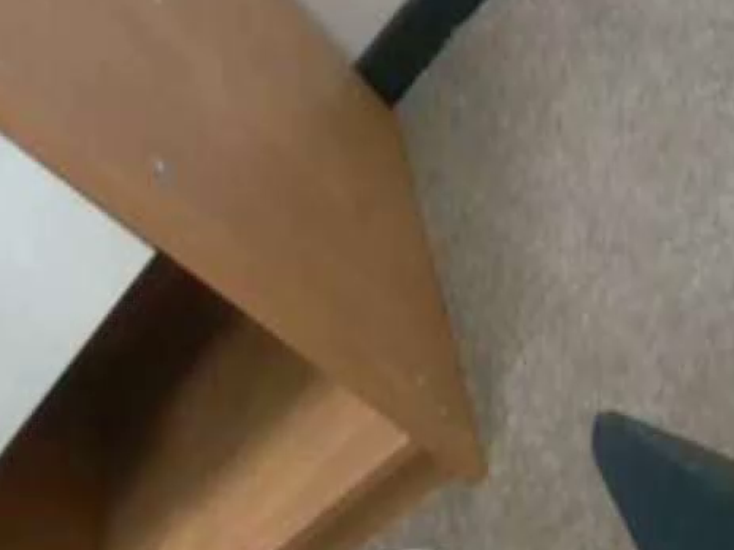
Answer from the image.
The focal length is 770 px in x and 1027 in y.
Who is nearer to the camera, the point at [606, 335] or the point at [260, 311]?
The point at [260, 311].
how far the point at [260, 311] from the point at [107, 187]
0.104 metres.
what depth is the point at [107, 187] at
0.364 metres.
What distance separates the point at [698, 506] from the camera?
0.104 metres.
